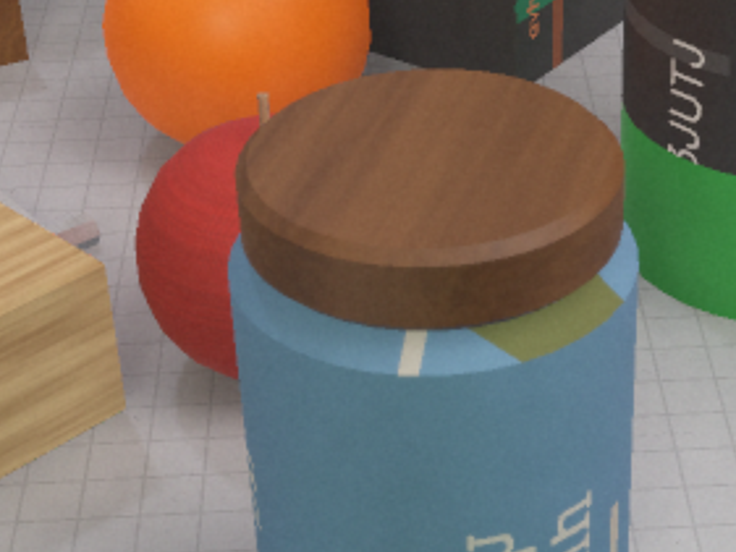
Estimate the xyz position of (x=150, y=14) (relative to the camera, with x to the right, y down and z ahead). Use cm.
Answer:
(-5.6, -6.8, 50.2)

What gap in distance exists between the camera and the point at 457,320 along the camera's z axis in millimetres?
290

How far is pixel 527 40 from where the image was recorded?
557 millimetres

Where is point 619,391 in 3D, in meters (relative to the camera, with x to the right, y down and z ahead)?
(0.042, 0.019, 0.315)

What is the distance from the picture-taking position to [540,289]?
29.2cm

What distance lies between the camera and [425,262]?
28.5 centimetres

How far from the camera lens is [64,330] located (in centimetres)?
41.7

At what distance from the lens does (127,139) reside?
550 millimetres

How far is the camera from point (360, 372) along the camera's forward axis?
0.294 m

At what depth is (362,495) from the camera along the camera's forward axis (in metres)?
0.308

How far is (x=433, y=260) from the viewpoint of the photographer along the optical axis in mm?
285
